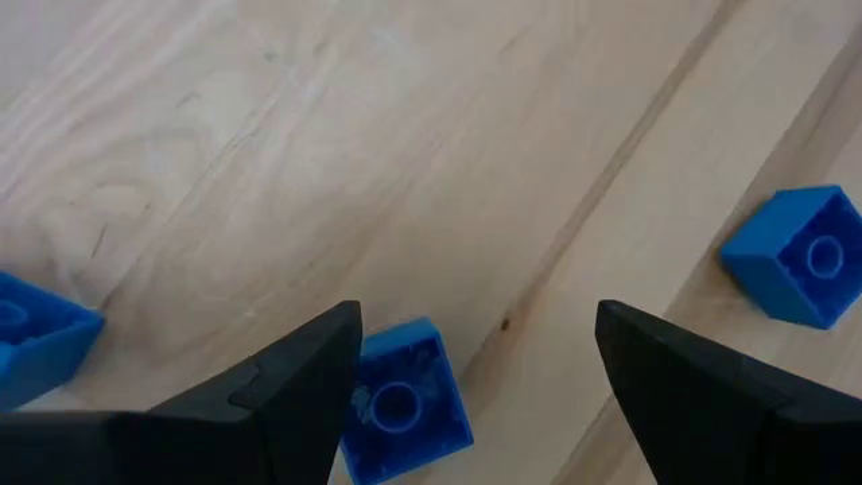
**Turn the image a quarter turn anticlockwise: which of the small blue square block seen at x=791, y=256 or the small square blue plastic brick seen at x=408, y=426 is then nearer the right-hand edge?
a: the small blue square block
b: the small square blue plastic brick**
b: the small square blue plastic brick

**Sweeping your eyes across the image from left to right, which do you reach first, the small blue square block seen at x=791, y=256 or the small square blue plastic brick seen at x=408, y=426?
a: the small square blue plastic brick
b: the small blue square block**
a: the small square blue plastic brick

